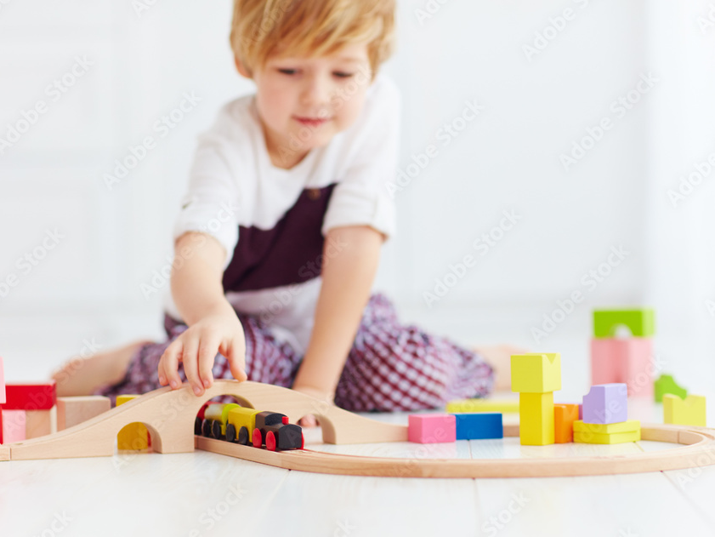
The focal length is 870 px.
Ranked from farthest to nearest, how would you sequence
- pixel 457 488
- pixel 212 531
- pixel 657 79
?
1. pixel 657 79
2. pixel 457 488
3. pixel 212 531

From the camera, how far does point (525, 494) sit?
1.98 ft

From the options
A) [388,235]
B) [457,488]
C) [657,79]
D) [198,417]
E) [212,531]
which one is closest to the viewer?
[212,531]

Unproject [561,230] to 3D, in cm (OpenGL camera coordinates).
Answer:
(65, 12, -278)

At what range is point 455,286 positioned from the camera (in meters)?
2.82

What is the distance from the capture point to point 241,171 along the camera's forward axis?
1.19 m

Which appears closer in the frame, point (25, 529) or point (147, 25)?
point (25, 529)

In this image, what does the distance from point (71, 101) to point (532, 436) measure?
2.47m

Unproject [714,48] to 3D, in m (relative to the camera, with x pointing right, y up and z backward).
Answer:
(0.72, 0.45, -1.75)

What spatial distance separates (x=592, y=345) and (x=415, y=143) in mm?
1608

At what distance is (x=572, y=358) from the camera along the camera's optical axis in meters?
1.87

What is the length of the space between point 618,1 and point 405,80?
0.72 meters

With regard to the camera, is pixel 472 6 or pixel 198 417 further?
pixel 472 6

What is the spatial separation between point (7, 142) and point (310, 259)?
6.41 feet

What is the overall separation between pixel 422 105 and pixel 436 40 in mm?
218

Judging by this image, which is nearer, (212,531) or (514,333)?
(212,531)

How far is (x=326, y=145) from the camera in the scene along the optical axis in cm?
126

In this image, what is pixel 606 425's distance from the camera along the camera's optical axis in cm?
80

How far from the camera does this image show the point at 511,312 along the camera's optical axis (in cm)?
281

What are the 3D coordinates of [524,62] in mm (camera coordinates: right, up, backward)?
(541, 664, -2802)

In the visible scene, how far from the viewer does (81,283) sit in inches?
114

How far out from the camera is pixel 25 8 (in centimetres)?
289

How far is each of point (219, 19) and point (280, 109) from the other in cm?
192
